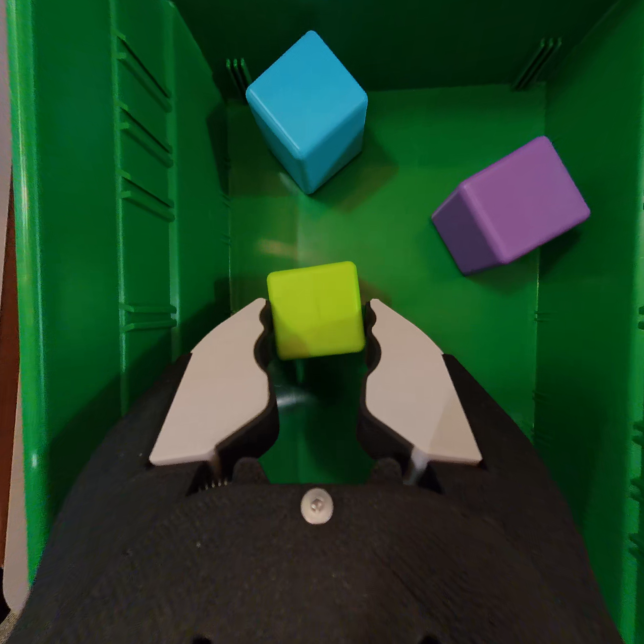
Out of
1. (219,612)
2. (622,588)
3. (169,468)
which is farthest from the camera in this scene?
(622,588)

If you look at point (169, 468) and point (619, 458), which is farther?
point (619, 458)

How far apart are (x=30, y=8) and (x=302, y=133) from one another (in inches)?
3.32

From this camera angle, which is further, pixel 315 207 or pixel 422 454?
pixel 315 207

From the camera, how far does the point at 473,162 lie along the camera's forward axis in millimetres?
157

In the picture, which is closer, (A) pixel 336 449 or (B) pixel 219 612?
(B) pixel 219 612

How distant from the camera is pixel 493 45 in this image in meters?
0.133

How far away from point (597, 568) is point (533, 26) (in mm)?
251

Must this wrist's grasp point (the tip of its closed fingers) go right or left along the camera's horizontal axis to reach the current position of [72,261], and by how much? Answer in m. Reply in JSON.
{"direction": "left", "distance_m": 0.072}

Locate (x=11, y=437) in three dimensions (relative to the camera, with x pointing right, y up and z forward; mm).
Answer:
(-217, -81, 189)

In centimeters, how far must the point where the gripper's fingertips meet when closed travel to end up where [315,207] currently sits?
6.3

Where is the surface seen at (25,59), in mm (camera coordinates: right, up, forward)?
(-75, 67, 68)

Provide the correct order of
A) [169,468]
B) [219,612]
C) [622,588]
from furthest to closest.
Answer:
[622,588] > [169,468] > [219,612]

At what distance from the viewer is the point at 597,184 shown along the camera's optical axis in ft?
0.407

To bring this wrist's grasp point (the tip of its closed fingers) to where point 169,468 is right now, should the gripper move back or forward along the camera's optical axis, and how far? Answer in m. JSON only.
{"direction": "back", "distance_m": 0.084}

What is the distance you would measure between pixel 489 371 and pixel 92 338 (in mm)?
190

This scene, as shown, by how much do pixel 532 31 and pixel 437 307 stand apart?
0.443 feet

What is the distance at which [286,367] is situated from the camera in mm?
170

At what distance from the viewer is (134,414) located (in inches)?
2.80

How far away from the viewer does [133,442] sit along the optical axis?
2.54 inches

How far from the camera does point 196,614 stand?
38mm

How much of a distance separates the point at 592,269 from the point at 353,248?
11.5 centimetres

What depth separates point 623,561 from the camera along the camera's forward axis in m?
0.113

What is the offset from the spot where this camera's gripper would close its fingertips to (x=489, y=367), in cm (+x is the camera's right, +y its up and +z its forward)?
(10.1, -3.7, 1.7)

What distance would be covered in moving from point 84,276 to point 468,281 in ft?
0.581

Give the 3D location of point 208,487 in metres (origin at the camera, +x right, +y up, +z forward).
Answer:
(-0.026, -0.039, 0.063)

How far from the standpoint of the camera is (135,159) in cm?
10.0
